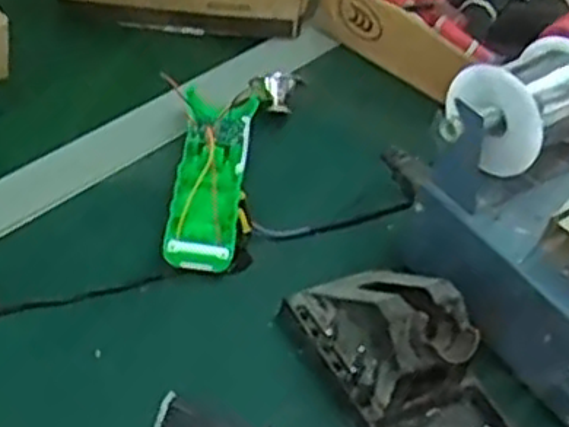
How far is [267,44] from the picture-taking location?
758 millimetres

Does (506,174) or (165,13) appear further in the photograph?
(165,13)

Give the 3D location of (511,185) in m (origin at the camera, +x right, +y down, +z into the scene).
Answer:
(0.138, -0.017, 0.569)

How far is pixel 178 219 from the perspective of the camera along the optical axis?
56.7cm

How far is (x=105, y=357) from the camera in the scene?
1.669 feet

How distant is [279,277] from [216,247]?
0.163ft

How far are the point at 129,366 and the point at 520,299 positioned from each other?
0.726ft

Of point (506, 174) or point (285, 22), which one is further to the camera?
point (285, 22)

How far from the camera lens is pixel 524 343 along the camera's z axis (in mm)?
534

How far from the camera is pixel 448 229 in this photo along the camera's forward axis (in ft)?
1.779

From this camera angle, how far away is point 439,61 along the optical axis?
70.9 centimetres

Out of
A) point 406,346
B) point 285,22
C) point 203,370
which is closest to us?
point 406,346

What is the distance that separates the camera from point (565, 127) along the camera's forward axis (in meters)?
0.584

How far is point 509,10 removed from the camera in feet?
2.877

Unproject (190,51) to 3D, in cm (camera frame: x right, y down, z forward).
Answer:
(-8.1, -13.9, 77.4)

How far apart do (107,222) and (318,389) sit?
0.778 feet

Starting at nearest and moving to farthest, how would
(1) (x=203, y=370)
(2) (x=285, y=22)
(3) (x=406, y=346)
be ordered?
(3) (x=406, y=346)
(1) (x=203, y=370)
(2) (x=285, y=22)

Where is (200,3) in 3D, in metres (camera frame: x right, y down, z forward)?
(-0.067, -0.168, 0.721)

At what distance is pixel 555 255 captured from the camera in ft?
1.722

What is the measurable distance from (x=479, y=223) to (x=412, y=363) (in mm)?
105

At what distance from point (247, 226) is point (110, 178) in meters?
0.124

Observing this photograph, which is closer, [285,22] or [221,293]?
[221,293]

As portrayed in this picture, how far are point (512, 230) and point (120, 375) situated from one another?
23.8 cm
